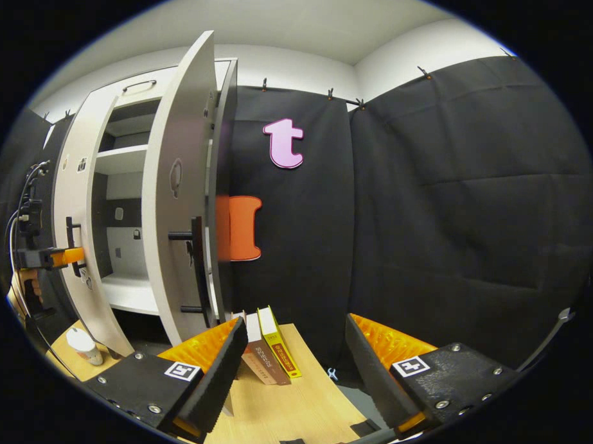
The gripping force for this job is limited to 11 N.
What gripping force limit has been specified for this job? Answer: 11 N
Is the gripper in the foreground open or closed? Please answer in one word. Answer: Open
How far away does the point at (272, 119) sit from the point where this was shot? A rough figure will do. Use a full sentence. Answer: The camera sees the point at (272, 119) at a depth of 46 cm.
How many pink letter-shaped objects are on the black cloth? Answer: One letter
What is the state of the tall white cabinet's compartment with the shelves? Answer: The shelved compartment is open.
